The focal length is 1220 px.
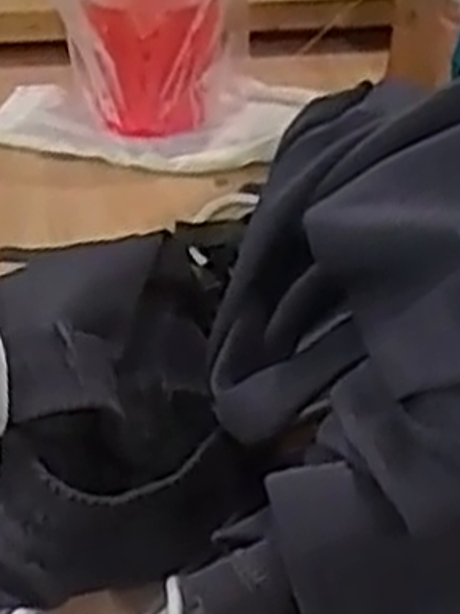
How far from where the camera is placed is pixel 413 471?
366 millimetres

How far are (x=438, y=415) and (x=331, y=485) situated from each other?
0.051 metres

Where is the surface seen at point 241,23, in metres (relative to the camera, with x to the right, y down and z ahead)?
(0.008, -0.219, 0.962)

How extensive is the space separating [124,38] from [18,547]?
1.473ft

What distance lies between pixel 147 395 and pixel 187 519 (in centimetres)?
7.0

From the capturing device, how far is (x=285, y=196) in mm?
493

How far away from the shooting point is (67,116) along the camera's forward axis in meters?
0.910

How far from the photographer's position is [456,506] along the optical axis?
1.184ft

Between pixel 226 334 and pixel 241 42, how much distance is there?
0.494 m

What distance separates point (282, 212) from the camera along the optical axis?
0.492 metres

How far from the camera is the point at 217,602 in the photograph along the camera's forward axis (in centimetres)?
39.3

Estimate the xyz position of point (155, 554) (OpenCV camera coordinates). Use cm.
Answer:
(-3.3, 10.8, 52.7)

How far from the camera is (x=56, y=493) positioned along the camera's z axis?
1.627 ft

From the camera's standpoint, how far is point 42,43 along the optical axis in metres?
1.002

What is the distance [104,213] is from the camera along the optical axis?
852mm

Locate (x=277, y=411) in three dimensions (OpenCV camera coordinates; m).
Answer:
(0.019, 0.041, 0.481)
